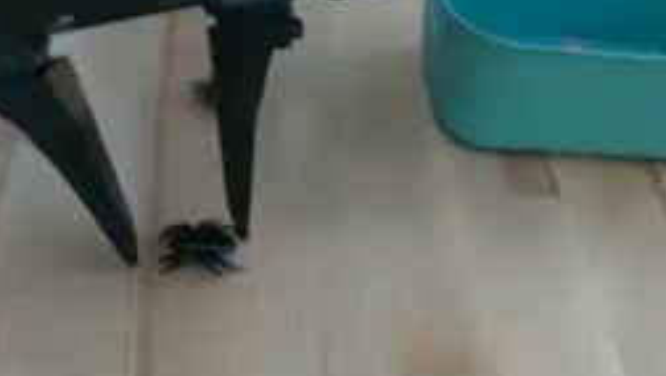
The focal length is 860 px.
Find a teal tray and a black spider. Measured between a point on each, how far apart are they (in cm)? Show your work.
Teal tray: pixel (588, 59), depth ≈ 32.5 cm
Black spider: pixel (199, 242), depth ≈ 30.7 cm
Gap across the image ≈ 16.0 cm
Depth gap = 32.5 - 30.7 = 1.8 cm
Distance = sqrt(gap across the image^2 + depth gap^2) = sqrt(16.0^2 + 1.8^2) = 16.1 cm
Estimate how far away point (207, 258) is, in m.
0.304
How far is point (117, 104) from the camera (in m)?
0.353
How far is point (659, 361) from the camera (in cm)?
30.7
